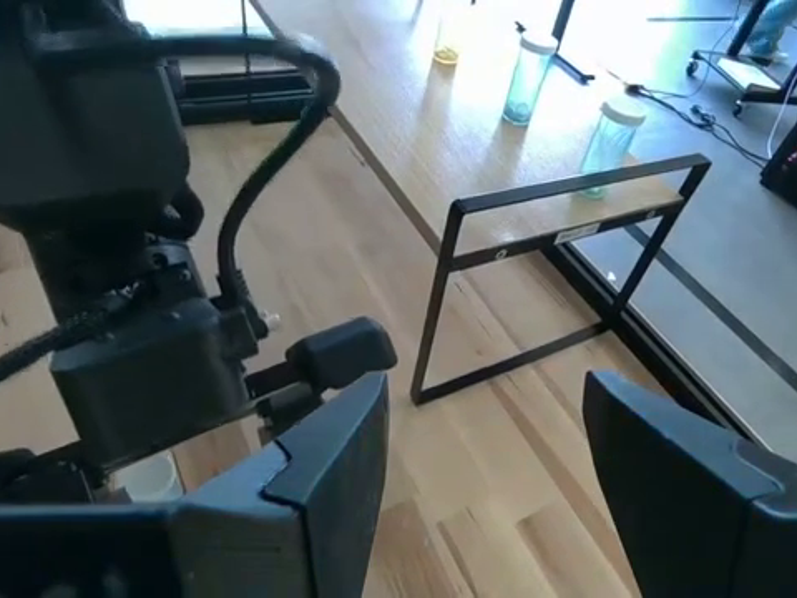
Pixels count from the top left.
1. How far is the light blue bottle near (x=538, y=49) in front of your fingers, counting only the direction they point?
(A) 4.8 cm (B) 9.0 cm (C) 31.4 cm (D) 16.8 cm
C
2. Find the offset of the white cap near (x=620, y=108) from the fingertip point, expressed in the gripper frame.
(A) right 9.4 cm / up 5.0 cm / forward 24.6 cm (B) left 9.4 cm / up 5.0 cm / forward 24.6 cm (C) right 9.4 cm / down 5.0 cm / forward 24.6 cm (D) left 9.4 cm / down 5.0 cm / forward 24.6 cm
A
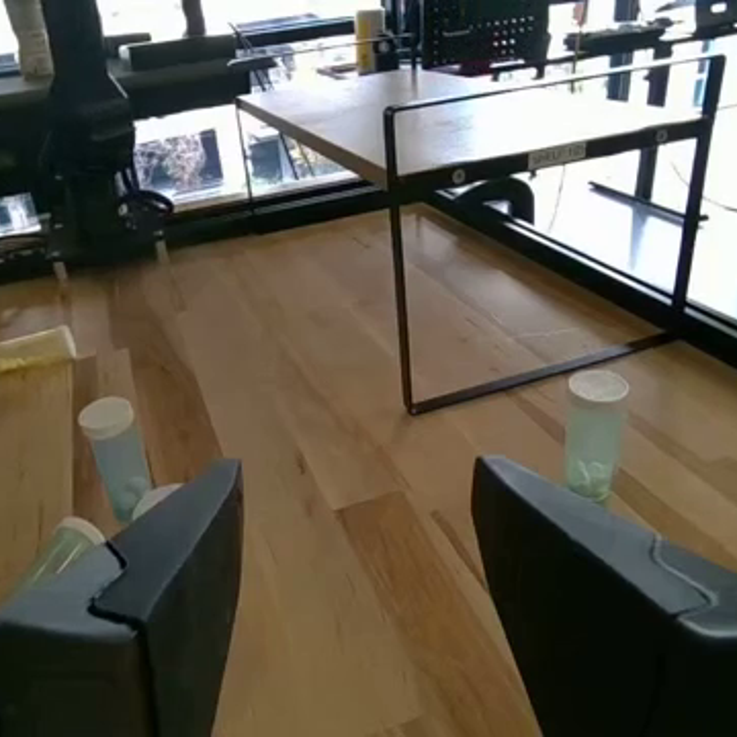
3. How far is the white cap near (x=109, y=416) in front of your fingers, counting only the direction they point?
(A) 37.0 cm (B) 20.6 cm
B
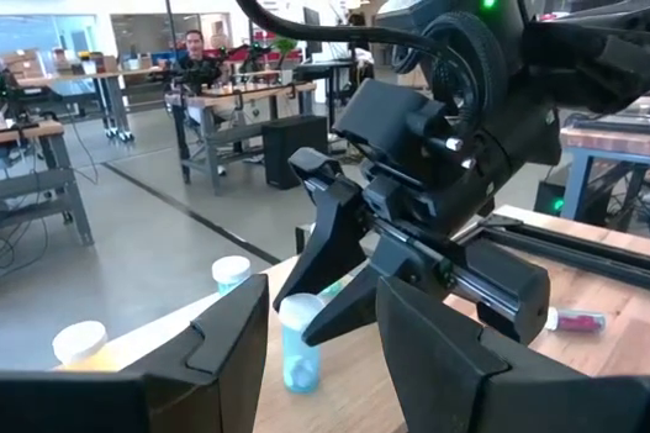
4. How far is the light blue bottle near (x=300, y=307) in front of your fingers, counting only the direction they point?
(A) 27.3 cm (B) 17.2 cm (C) 6.8 cm (D) 10.8 cm
D
